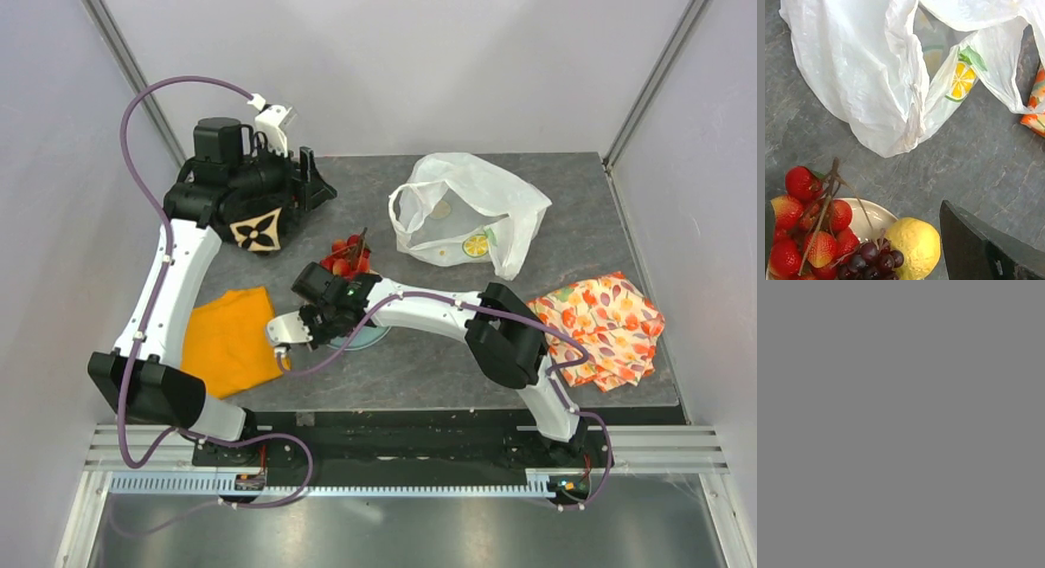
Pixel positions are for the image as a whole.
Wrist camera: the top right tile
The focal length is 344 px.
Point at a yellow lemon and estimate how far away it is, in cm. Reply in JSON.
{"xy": [915, 248], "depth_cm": 40.9}
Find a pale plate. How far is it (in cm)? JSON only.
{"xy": [877, 212], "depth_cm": 48.0}
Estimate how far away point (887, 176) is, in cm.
51.0
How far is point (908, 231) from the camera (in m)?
0.425
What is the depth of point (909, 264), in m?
0.407
